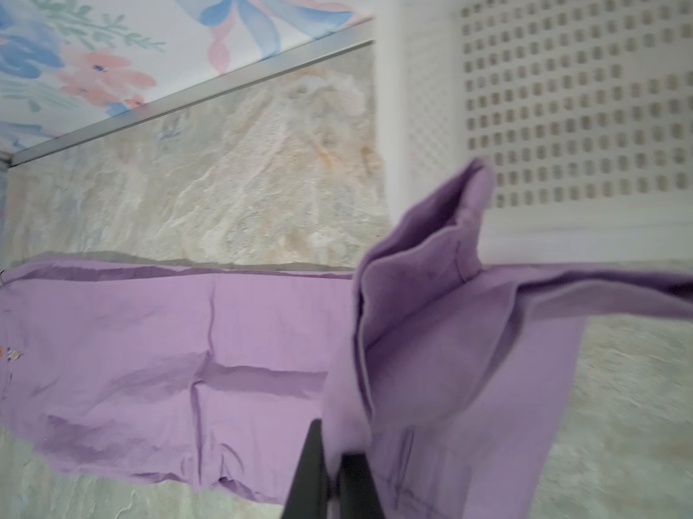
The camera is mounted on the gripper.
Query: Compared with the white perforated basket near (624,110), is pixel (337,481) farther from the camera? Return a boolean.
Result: False
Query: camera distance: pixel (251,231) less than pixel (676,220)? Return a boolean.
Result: False
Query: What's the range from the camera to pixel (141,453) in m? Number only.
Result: 0.359
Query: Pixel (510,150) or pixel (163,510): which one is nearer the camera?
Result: pixel (510,150)
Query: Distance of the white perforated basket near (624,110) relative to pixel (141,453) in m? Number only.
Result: 0.566
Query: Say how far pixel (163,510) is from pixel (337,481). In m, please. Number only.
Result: 0.429
